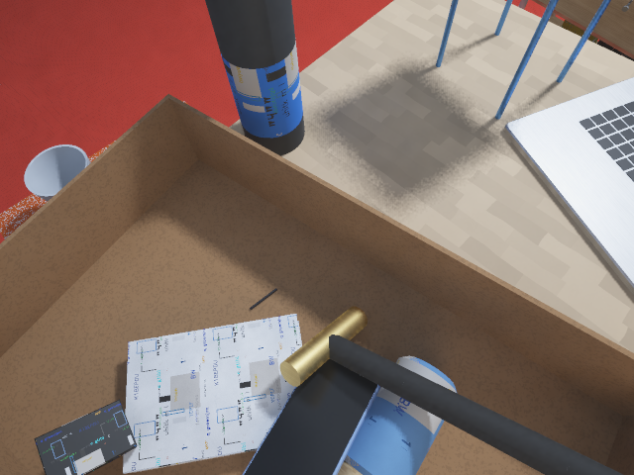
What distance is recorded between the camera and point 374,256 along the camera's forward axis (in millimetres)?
492

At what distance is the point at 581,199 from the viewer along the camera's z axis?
534 millimetres

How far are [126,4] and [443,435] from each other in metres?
2.33

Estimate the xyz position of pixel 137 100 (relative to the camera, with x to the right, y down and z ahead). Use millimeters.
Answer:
(-744, -568, 1741)

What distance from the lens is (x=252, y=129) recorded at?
558 millimetres

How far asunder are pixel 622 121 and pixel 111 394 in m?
0.74

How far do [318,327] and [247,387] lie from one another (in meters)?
0.10

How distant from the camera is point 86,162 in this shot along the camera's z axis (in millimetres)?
504

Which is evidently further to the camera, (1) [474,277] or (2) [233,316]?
(2) [233,316]

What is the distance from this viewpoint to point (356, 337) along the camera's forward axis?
1.560 feet

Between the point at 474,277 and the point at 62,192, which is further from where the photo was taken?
the point at 62,192

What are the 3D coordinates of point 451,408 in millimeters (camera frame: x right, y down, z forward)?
(109, 138, 340)

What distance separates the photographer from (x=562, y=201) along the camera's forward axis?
540 mm

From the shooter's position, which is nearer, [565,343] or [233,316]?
[565,343]

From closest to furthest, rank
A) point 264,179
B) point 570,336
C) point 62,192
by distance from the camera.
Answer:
point 570,336 < point 62,192 < point 264,179

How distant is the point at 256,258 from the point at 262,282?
33 mm

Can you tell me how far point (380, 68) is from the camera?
26.38 inches

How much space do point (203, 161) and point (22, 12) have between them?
2.16 meters

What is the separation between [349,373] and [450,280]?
13.8cm

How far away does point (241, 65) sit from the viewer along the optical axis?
0.46 metres

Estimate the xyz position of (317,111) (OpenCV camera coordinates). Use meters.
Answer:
(0.001, -0.191, 0.636)

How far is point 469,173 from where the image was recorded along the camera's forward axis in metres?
0.57

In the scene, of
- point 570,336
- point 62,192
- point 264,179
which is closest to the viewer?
point 570,336
